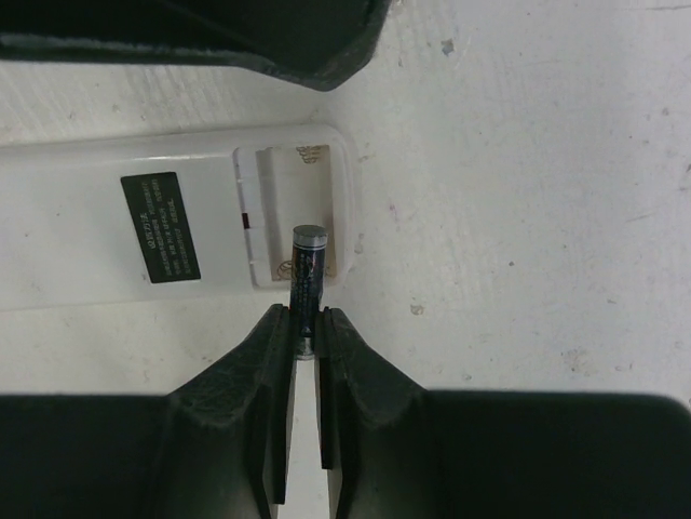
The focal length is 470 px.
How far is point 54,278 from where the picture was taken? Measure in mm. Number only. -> 147
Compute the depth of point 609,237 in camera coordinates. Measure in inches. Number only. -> 7.0
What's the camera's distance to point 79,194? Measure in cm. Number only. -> 13.5
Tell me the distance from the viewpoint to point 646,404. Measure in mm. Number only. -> 36
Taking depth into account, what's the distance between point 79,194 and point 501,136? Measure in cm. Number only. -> 13.4
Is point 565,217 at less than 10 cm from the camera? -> no
